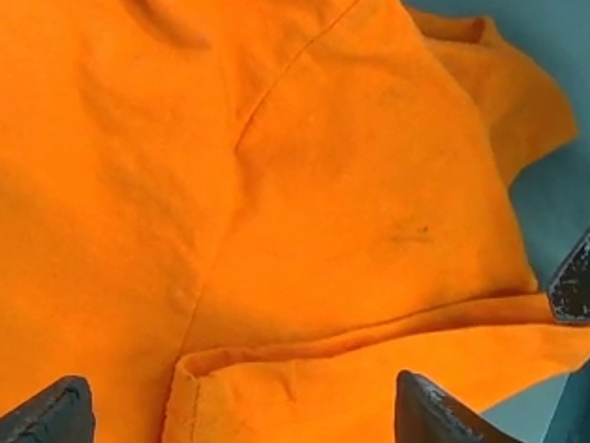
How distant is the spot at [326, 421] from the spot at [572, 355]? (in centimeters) That's roughly 9.1 cm.
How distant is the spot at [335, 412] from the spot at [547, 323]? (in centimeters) That's roughly 7.7 cm.
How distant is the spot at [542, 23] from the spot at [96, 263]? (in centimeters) That's roughly 19.4 cm.
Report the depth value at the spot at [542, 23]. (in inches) I'd estimate 11.5 in.
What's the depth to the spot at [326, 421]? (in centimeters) Somewhere near 20.6 cm.
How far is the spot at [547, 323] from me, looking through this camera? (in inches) Around 9.3 in.
